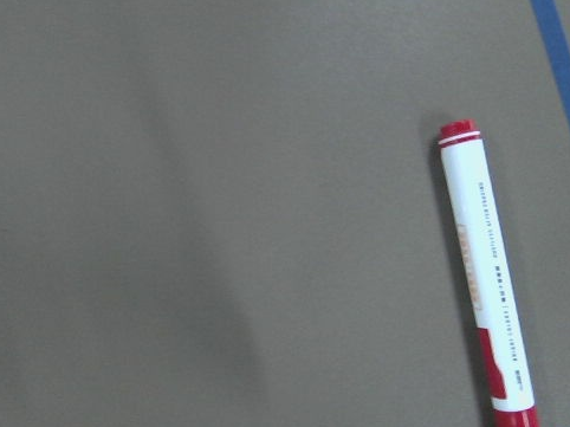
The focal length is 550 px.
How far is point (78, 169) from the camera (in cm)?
21.9
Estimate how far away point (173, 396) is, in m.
0.221
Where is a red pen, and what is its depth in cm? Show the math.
Pixel: (493, 301)
Endpoints: (474, 310), (515, 302)
Apparent size = sqrt((515 - 474)^2 + (310 - 302)^2) = 42 px
Actual size ≈ 1.6 cm
Distance from the camera = focal length * actual size / apparent size = 550 * 1.6 / 42 = 21.0 cm
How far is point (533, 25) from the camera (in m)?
0.230
